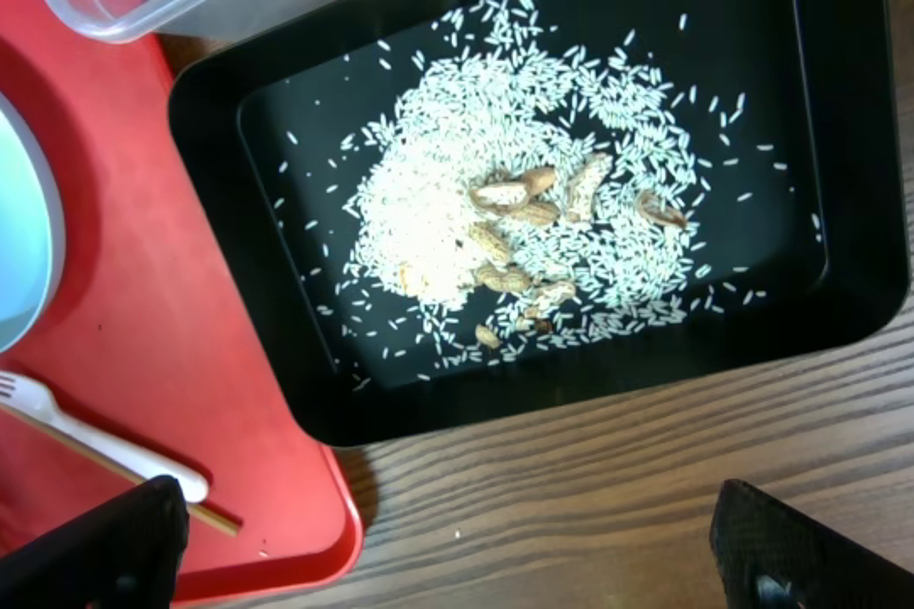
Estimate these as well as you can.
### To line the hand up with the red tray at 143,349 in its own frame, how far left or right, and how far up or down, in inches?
7.0 left and 3.3 down

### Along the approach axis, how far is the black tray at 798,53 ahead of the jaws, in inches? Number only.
6.8

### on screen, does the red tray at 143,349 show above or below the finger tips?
above

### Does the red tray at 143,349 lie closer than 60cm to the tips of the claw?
yes

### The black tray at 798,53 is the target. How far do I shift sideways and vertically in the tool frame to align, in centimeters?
14.1 right and 7.2 up

